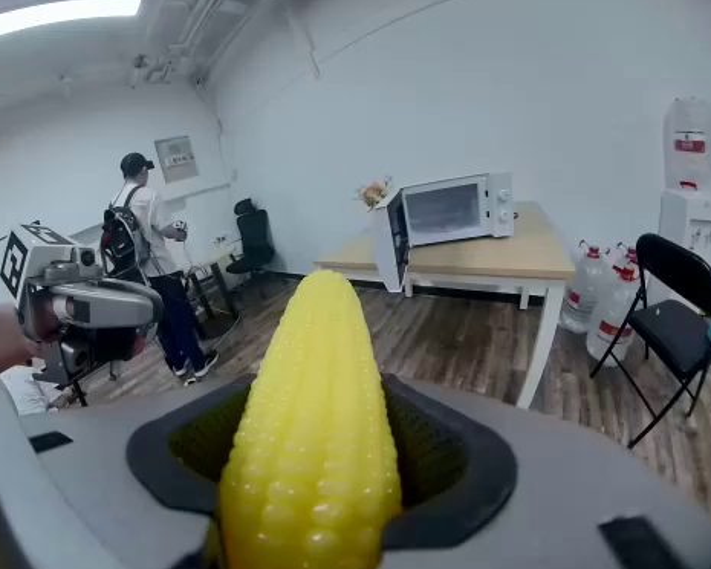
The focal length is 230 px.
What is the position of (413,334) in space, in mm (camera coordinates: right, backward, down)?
(400, -1589, 342)

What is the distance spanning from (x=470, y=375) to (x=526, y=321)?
0.61 meters

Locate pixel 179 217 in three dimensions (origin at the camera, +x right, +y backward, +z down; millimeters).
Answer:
(-2123, -2242, -788)

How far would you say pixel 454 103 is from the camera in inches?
46.54

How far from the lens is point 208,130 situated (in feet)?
7.60

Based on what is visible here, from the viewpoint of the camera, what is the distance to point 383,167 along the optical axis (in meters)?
1.66

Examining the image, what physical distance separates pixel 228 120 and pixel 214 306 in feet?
7.91

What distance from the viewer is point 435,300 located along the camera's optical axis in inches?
73.93

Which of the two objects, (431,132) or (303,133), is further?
(303,133)

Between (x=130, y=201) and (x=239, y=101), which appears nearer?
(x=130, y=201)

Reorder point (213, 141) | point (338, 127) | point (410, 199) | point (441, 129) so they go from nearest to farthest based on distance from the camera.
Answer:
point (410, 199) → point (441, 129) → point (338, 127) → point (213, 141)

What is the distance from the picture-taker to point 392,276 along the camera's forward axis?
0.62 metres

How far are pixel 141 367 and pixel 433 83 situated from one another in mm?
3316

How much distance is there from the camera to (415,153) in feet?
4.87

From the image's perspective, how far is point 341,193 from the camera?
1.97 meters

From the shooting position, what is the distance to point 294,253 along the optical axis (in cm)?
270.6

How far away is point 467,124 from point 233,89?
265.6 cm

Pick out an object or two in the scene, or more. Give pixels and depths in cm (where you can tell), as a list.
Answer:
- corn (311, 435)
- microwave (448, 208): 83.8 cm
